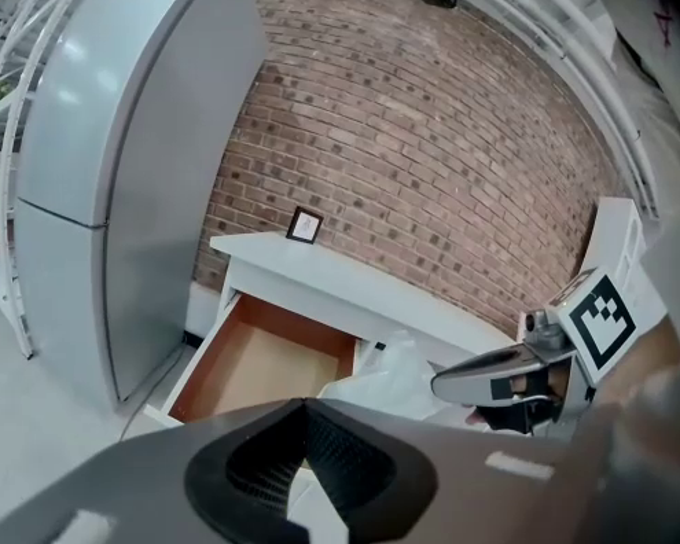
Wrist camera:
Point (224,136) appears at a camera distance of sixty-seven centimetres.
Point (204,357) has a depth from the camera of twenty-nine centimetres.
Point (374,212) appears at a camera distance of eighty-nine centimetres.
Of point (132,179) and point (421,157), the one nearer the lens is point (132,179).
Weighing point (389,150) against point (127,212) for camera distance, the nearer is point (127,212).
